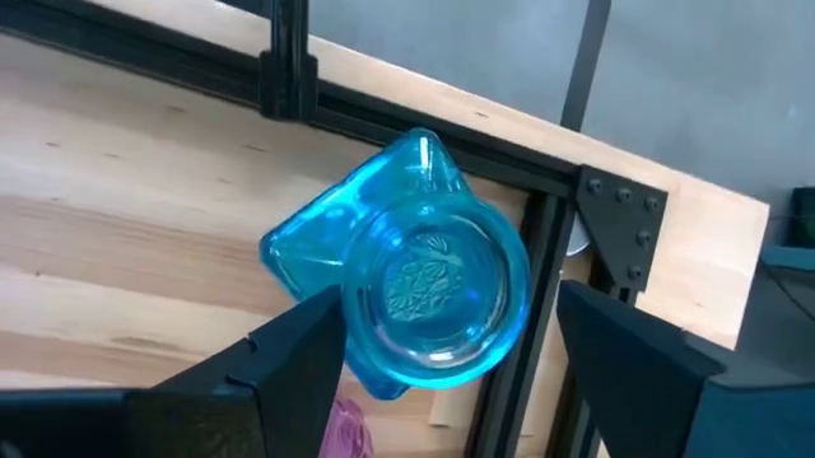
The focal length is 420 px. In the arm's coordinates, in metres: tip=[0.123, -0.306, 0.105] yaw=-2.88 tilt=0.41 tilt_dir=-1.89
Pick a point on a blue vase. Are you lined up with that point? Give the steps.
Blue vase: at (427, 260)
Going straight down, the gripper lands at: (454, 299)
Error right in the image ≈ -0.008 m
Error up in the image ≈ 0.012 m
Image right, in the arm's axes = (cos(yaw), sin(yaw)) = (cos(-2.88), sin(-2.88)) = (-0.966, -0.259)
Image up, in the arm's axes = (-sin(yaw), cos(yaw)) = (0.259, -0.966)
Move = error right × image right + error up × image up = -0.008 × (-0.966, -0.259) + 0.012 × (0.259, -0.966) = (0.011, -0.010) m
Target = tip + move = (0.123, -0.306) + (0.011, -0.010) = (0.134, -0.316) m
Distance to move = √(0.011² + (-0.010)²) = 0.015 m
Lined up (within 0.02 m)? 0.015 < 0.02, so yes
